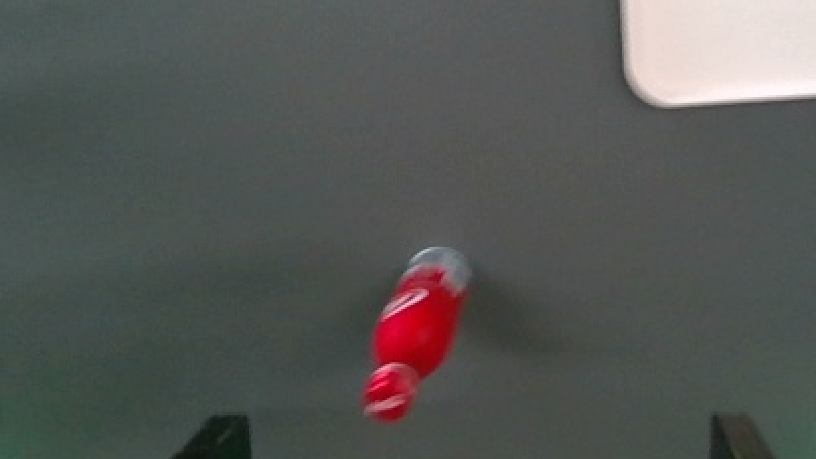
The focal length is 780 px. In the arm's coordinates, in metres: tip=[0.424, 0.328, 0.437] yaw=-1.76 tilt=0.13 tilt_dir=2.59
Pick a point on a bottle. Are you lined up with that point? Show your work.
Bottle: pixel (420, 316)
Going straight down, the gripper lands at: (537, 85)
Offset right in the picture ~ -0.077 m
Offset up in the picture ~ -0.138 m
Picture right, in the arm's axes = (cos(yaw), sin(yaw)) = (cos(-1.76), sin(-1.76)) = (-0.188, -0.982)
Picture up, in the arm's axes = (-sin(yaw), cos(yaw)) = (0.982, -0.188)
Move = offset right * picture right + offset up * picture up = -0.077 * (-0.188, -0.982) + (-0.138) * (0.982, -0.188) = (-0.121, 0.102) m
Target = tip + move = (0.424, 0.328) + (-0.121, 0.102) = (0.303, 0.430) m
Length of the move = sqrt((-0.121)**2 + 0.102**2) = 0.158 m
Lined up (within 0.02 m)? 0.158 >= 0.02, so no
